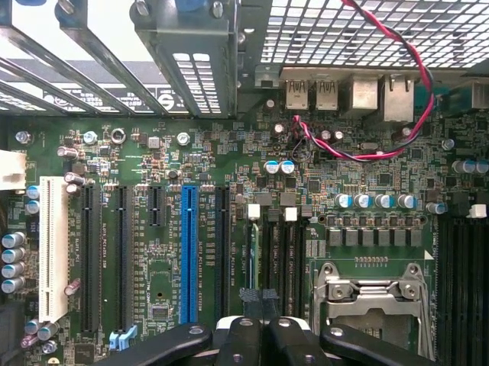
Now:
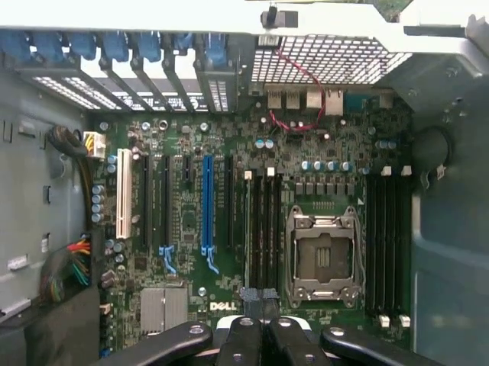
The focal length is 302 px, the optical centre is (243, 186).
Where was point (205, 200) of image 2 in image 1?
[184, 255]
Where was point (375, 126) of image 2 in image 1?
[453, 136]
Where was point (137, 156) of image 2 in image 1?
[73, 187]
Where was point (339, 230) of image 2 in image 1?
[398, 303]
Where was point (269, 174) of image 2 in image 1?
[288, 216]
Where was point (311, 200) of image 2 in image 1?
[352, 255]
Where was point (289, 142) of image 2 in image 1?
[318, 162]
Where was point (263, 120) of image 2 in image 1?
[278, 128]
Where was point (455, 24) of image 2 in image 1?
out of view
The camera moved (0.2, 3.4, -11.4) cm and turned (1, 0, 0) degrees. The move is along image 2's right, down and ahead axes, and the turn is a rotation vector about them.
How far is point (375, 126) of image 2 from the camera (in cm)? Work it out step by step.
Same point in image 1: (453, 136)
Lens distortion: small
Without the rotation = (453, 136) rotated by (-1, 0, 0) degrees = (452, 141)
Disparity in x = 452 - 375 = 77 px
Pixels from centre = 452 - 243 = 209 px
Depth = (focal length * move right - pixels from centre * move ahead) / disparity = (302 * 0.2 - 209 * (-11.4)) / 77 = (60.4 - (-2382.6)) / 77 = 2443 / 77 = 31.7 cm
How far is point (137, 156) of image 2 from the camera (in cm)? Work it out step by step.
Same point in image 1: (73, 187)
Lens distortion: small
Without the rotation = (73, 187) rotated by (-1, 0, 0) degrees = (73, 192)
Disparity in x = 73 - 137 = -64 px
Pixels from centre = 73 - 243 = -170 px
Depth = (focal length * move right - pixels from centre * move ahead) / disparity = (302 * 0.2 - (-170) * (-11.4)) / (-64) = (60.4 - 1938) / (-64) = -1877.6 / (-64) = 29.3 cm
